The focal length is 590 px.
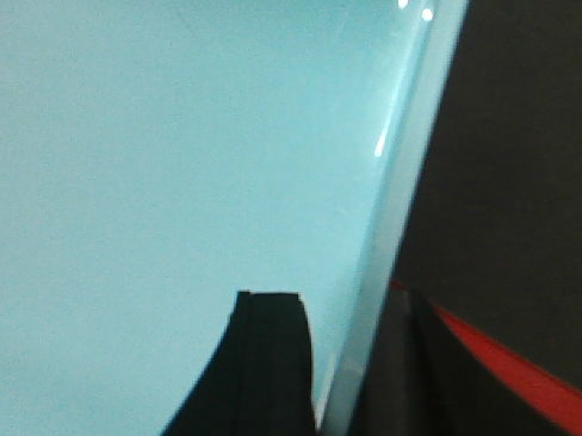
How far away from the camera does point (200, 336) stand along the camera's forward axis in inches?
7.95

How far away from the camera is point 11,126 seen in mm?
211

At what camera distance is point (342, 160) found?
19.1 centimetres

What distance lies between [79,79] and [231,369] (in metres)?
0.15

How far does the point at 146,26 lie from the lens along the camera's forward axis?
0.20m

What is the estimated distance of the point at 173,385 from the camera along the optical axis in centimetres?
20.5

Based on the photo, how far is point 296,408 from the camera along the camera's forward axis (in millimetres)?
80

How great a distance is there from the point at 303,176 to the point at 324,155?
0.033 feet

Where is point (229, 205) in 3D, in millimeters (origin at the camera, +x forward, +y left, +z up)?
(198, 20, 4)

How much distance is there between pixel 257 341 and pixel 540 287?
343 millimetres

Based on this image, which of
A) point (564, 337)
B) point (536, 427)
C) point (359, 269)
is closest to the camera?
point (536, 427)

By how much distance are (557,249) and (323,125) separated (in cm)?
26.6

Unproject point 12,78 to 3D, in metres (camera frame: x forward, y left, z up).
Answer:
(0.210, 0.097, 0.049)

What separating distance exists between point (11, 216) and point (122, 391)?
7.1cm

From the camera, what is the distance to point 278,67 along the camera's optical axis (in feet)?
0.64

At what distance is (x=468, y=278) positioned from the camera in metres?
0.39

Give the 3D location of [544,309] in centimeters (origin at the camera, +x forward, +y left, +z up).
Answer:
(38.8, -16.7, -6.0)

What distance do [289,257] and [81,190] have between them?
0.07 metres

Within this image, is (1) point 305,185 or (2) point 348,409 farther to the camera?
(1) point 305,185

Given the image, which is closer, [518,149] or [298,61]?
[298,61]

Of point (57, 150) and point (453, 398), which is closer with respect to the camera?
point (453, 398)

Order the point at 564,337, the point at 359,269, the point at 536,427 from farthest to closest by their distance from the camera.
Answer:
1. the point at 564,337
2. the point at 359,269
3. the point at 536,427

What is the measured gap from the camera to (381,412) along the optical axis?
0.08 m
